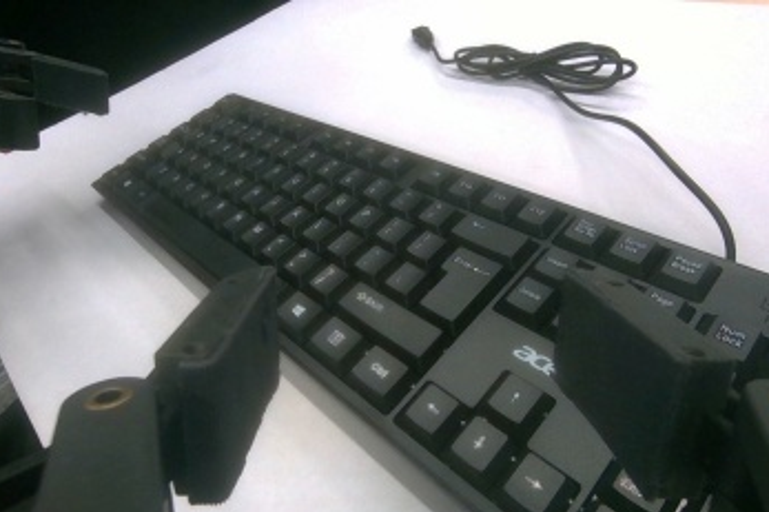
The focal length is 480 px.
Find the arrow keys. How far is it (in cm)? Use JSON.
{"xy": [493, 426], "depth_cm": 15.1}
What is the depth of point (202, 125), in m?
0.35
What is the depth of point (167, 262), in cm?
27.7
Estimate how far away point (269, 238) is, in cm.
24.1
